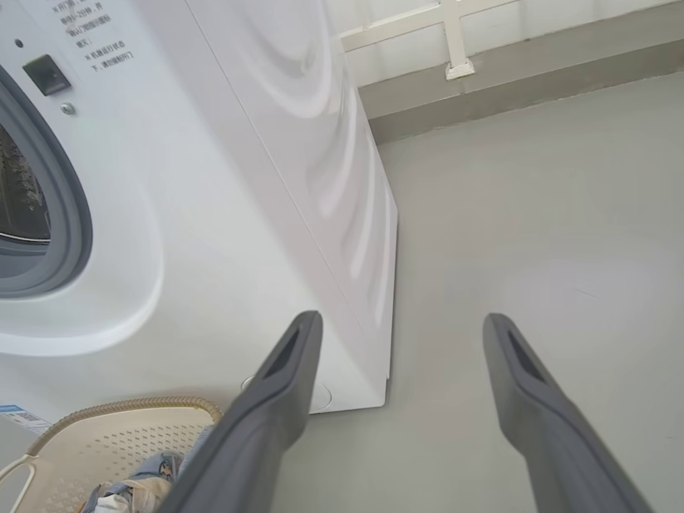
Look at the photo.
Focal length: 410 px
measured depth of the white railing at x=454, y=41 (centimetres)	87
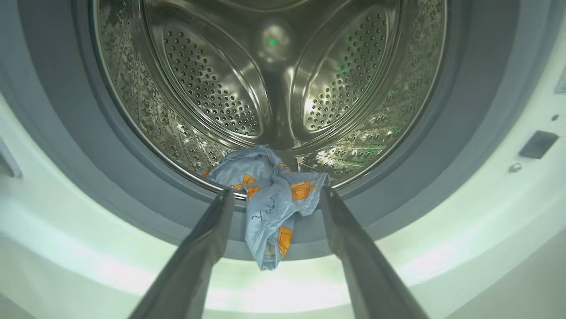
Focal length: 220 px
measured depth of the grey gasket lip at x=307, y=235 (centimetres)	22
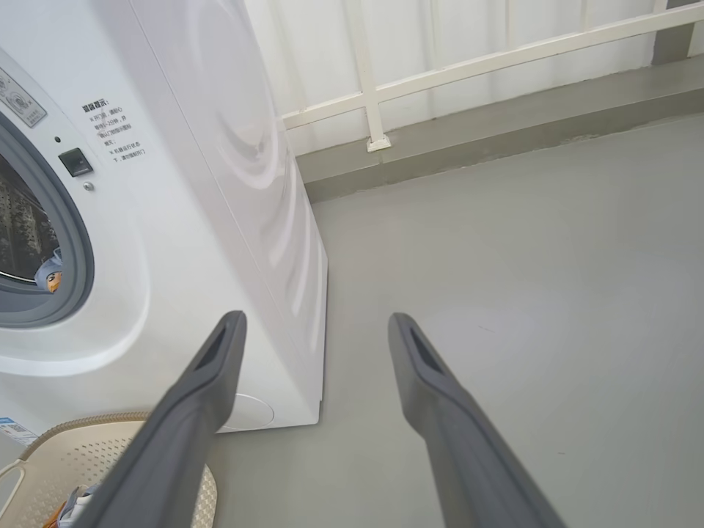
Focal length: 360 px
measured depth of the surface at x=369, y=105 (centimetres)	95
